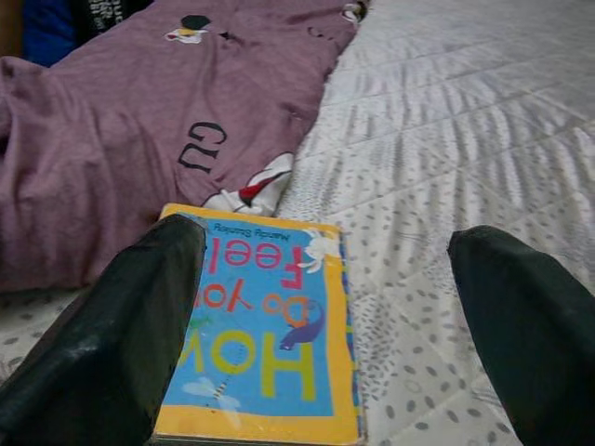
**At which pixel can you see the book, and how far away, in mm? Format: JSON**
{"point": [271, 325], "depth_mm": 280}

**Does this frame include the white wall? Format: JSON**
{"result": false}

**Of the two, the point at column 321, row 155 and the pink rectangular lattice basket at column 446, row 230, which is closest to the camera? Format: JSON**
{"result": null}

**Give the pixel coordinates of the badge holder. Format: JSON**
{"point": null}

